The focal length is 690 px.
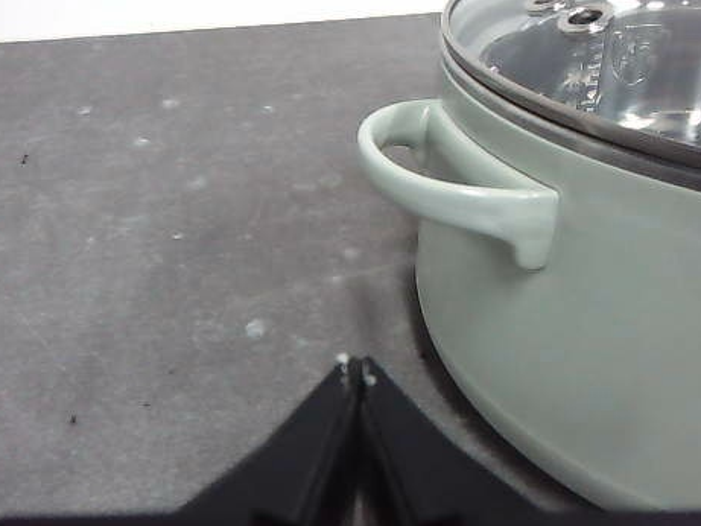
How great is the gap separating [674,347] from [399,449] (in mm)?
109

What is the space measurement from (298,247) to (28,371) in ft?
0.47

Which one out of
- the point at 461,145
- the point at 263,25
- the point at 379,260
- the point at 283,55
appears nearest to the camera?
the point at 461,145

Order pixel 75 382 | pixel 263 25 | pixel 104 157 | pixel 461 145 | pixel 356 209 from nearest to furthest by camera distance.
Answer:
pixel 461 145 → pixel 75 382 → pixel 356 209 → pixel 104 157 → pixel 263 25

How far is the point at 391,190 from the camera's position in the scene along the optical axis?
18.4 cm

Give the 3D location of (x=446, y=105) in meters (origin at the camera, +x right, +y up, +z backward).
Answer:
(0.031, 0.051, -0.220)

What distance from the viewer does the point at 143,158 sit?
0.47 meters

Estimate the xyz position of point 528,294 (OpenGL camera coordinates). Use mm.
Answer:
(52, -9, -202)

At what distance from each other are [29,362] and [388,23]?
52.0cm

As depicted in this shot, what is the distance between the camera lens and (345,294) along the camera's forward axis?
13.32 inches

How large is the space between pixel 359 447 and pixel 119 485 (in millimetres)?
167

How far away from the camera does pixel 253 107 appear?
537mm

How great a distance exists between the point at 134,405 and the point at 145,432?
0.02 m

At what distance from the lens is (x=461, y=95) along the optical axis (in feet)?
0.69

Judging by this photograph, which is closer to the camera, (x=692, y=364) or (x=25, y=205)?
(x=692, y=364)

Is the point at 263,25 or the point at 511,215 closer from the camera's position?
the point at 511,215

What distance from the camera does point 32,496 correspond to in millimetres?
249

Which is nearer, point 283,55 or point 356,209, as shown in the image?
point 356,209

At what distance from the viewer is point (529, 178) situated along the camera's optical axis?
18.4 cm

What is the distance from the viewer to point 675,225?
0.16m

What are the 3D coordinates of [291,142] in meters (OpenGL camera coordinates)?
(-0.042, 0.085, -0.483)

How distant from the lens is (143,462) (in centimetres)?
25.9

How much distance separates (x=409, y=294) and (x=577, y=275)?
153mm
